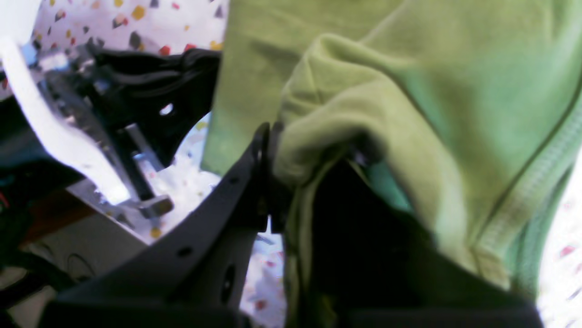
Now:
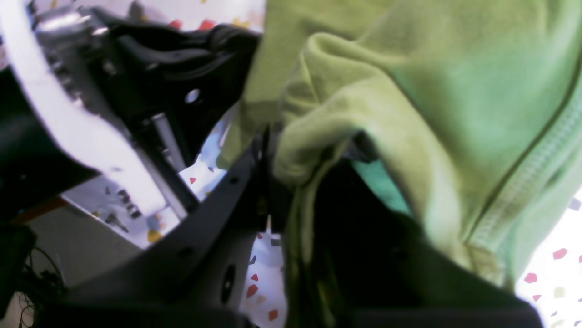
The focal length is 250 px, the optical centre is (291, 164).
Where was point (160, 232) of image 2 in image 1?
[163, 228]
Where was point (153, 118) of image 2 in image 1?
[127, 128]
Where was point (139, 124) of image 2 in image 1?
[116, 133]
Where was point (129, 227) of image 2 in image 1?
[138, 224]
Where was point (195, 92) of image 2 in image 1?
[169, 105]
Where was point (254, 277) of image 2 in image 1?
hidden
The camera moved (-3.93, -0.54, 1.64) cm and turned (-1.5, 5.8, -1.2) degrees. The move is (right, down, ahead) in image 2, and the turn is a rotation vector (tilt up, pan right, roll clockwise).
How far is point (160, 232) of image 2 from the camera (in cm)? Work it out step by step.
In image 1: (163, 228)
Lens distortion: small
With the camera's turn undone = (163, 228) rotated by (1.5, -5.8, 1.2) degrees = (129, 222)
Disparity in x = 129 - 160 = -31 px
Pixels from centre = 129 - 291 = -162 px
Depth = (focal length * move right - pixels from centre * move ahead) / disparity = (250 * (-3.93) - (-162) * 1.64) / (-31) = (-982.5 - (-265.68)) / (-31) = -716.82 / (-31) = 23.1 cm
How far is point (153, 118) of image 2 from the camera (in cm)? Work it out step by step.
In image 1: (127, 128)
Lens distortion: small
With the camera's turn undone = (127, 128) rotated by (1.5, -5.8, 1.2) degrees = (88, 114)
Disparity in x = 88 - 153 = -65 px
Pixels from centre = 88 - 291 = -203 px
Depth = (focal length * move right - pixels from centre * move ahead) / disparity = (250 * (-3.93) - (-203) * 1.64) / (-65) = (-982.5 - (-332.92)) / (-65) = -649.58 / (-65) = 10.0 cm
